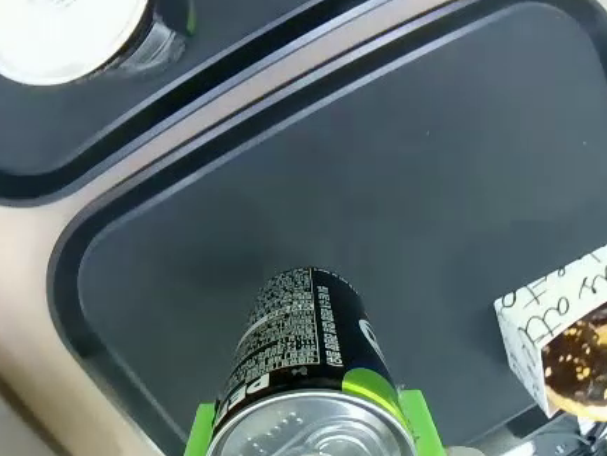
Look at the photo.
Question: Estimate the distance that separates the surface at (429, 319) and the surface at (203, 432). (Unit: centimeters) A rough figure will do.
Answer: 18 centimeters.

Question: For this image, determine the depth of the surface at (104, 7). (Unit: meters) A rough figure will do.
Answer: 0.11 meters.

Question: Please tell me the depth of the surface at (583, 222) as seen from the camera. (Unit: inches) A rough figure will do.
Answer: 11 inches.

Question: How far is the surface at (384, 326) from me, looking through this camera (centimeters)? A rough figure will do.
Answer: 28 centimeters.

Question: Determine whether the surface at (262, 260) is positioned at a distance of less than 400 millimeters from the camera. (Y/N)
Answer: Y.

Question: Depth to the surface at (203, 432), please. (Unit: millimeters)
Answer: 119 millimeters.

